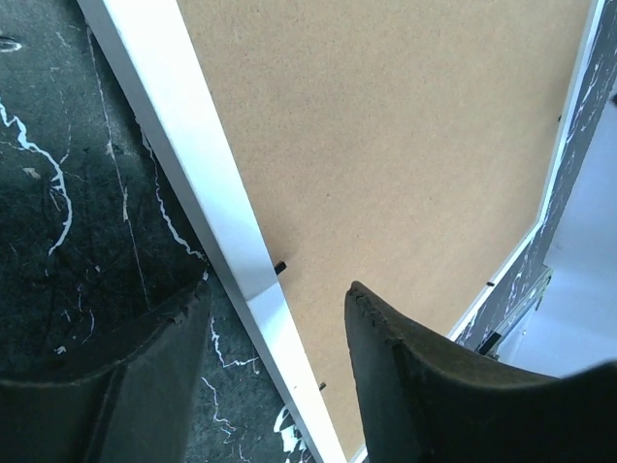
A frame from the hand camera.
| closer to camera (the spot at pixel [357, 415] vs the spot at pixel [305, 402]) | The spot at pixel [305, 402]. |
| the spot at pixel [514, 222] distance to camera | 15 inches. |
| the spot at pixel [217, 20] or the spot at pixel [85, 415] in front | The spot at pixel [85, 415]. |
